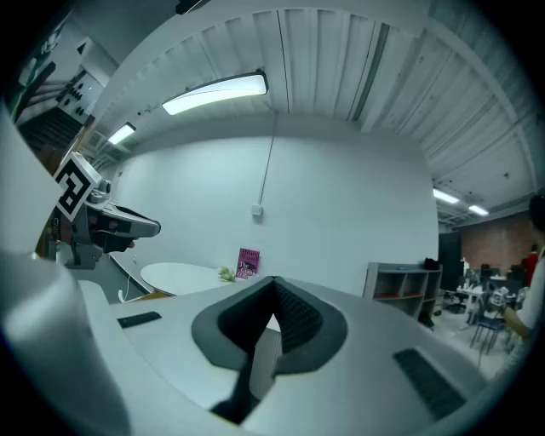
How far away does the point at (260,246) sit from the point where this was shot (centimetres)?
Roughly 105 centimetres.

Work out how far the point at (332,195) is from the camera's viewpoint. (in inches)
Looks like 41 inches.

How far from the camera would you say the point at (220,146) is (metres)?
Looks like 1.35 metres.

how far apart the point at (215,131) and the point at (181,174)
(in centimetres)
Just about 70 centimetres.

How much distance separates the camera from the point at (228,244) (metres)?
It's roughly 1.09 metres from the lens.

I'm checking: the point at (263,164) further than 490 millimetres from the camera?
yes

